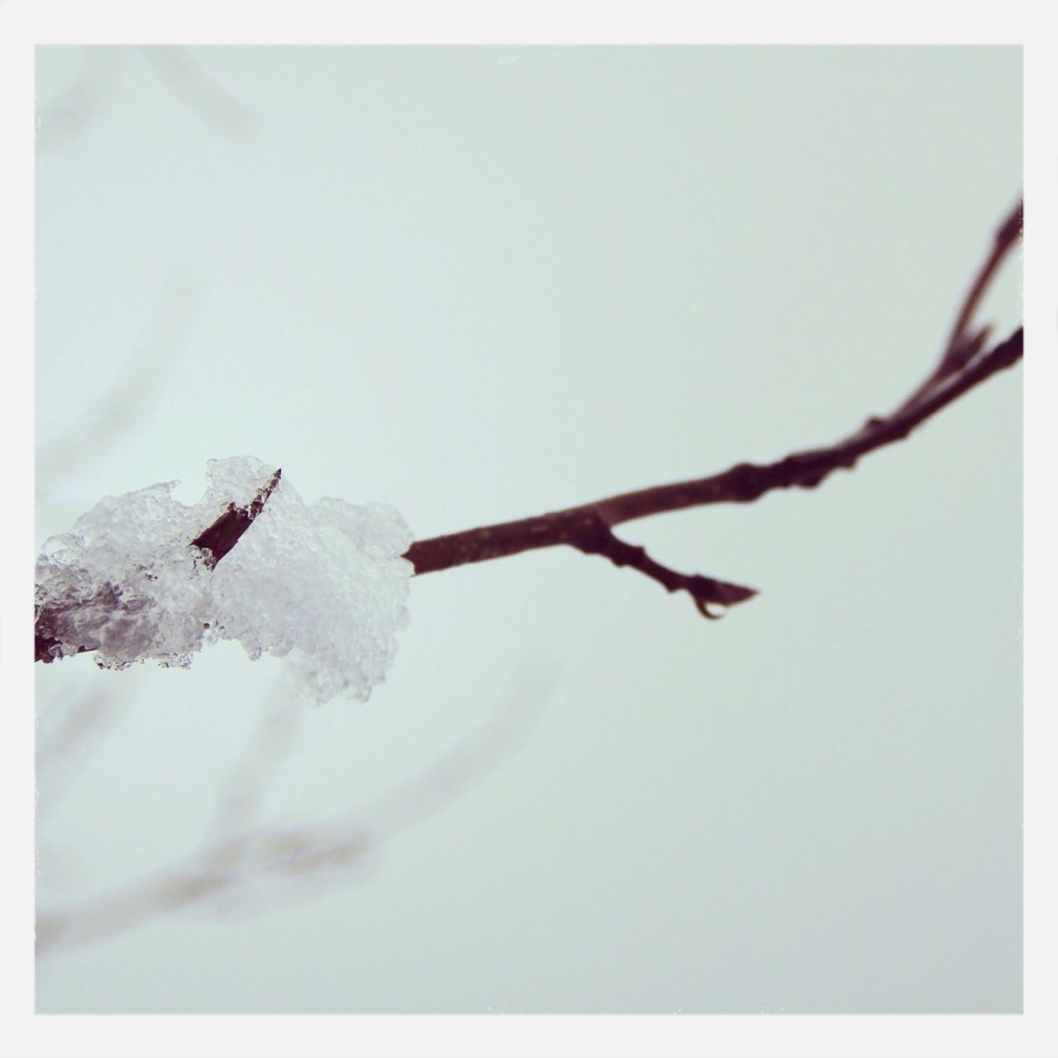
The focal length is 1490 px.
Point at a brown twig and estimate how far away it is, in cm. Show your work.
Pixel: (711, 488)
Endpoints: (37, 658), (1022, 347)
Size in the image = sqrt((1022 - 37)**2 + (658 - 347)**2) = 1033 px
True size ~ 9.5 cm
Depth = focal length * true size / size in the image = 1490 * 9.5 / 1033 = 13.7 cm
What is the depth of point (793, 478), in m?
0.141
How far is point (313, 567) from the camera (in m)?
0.138
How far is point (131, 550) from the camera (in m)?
0.128
